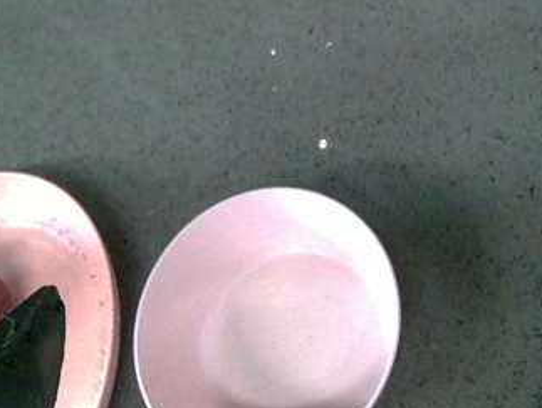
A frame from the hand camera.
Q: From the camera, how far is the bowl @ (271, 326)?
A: 328 mm
